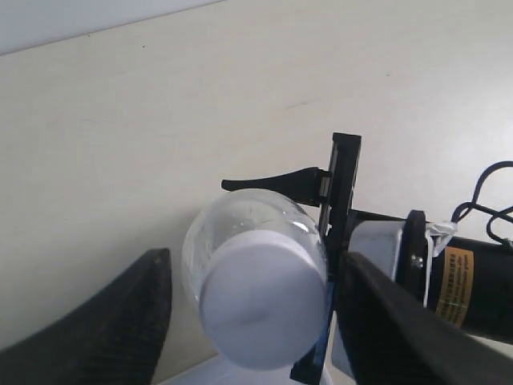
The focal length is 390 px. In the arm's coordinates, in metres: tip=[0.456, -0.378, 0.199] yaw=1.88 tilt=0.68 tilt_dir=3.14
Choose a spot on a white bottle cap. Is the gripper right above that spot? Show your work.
White bottle cap: pixel (260, 301)
Going straight down, the gripper lands at: (260, 280)
Offset right in the picture ≈ -0.001 m
Offset up in the picture ≈ -0.006 m
Picture right, in the arm's axes = (cos(yaw), sin(yaw)) = (cos(1.88), sin(1.88)) = (-0.304, 0.953)
Picture up, in the arm's axes = (-sin(yaw), cos(yaw)) = (-0.953, -0.304)
Move = offset right · picture right + offset up · picture up = -0.001 · (-0.304, 0.953) + (-0.006) · (-0.953, -0.304) = (0.006, 0.001) m
Goal = tip + move = (0.456, -0.378) + (0.006, 0.001) = (0.462, -0.377) m
Length of the move = √(0.006² + 0.001²) = 0.006 m
Lined up (within 0.02 m)? 0.006 < 0.02, so yes
